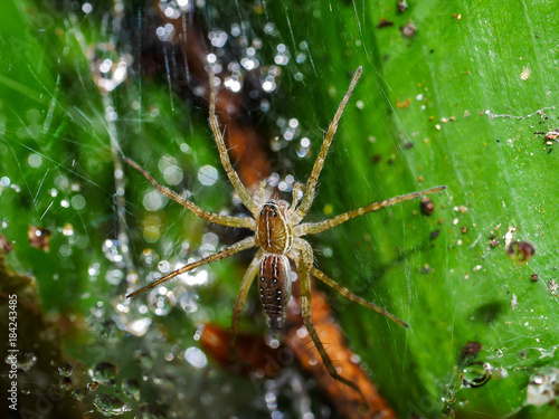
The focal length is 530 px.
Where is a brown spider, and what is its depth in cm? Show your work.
Location: (277, 237)
Edges: (210, 74), (358, 391)
Size in pixels = sqrt((358 - 210)^2 + (391 - 74)^2) = 350 px
Real size ≈ 3.9 cm
Distance = focal length * real size / size in pixels = 530 * 3.9 / 350 = 5.9 cm
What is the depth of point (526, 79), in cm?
4.6
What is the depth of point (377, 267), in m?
0.057
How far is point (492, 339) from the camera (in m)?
0.051
